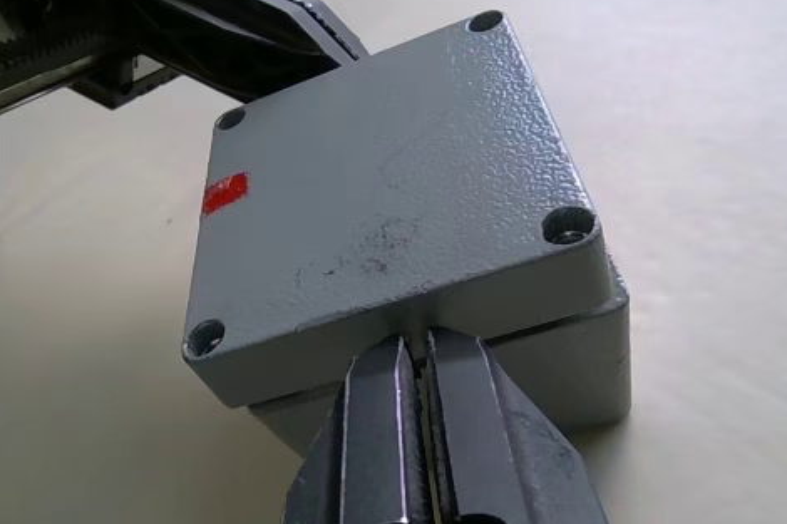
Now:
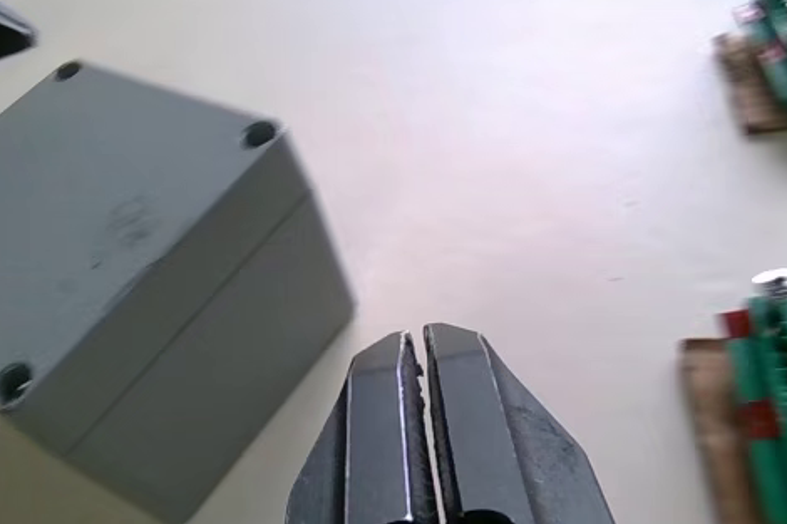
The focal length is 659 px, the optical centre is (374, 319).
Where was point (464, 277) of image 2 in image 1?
out of view
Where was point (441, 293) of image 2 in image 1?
out of view
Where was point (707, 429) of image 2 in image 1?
out of view
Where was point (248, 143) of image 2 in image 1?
moved
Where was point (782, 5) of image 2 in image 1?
out of view
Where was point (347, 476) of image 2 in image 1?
on the gripper
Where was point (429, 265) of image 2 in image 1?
out of view
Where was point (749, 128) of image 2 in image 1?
out of view
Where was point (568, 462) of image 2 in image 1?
on the gripper
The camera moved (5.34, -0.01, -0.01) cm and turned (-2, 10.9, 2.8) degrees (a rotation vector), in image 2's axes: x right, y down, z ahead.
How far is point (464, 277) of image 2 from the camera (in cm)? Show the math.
Same point in image 1: out of view, so can't triangulate
Estimated depth ≈ 15.4 cm
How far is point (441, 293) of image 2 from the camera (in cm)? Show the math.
Same point in image 1: out of view, so can't triangulate
Estimated depth ≈ 15.3 cm
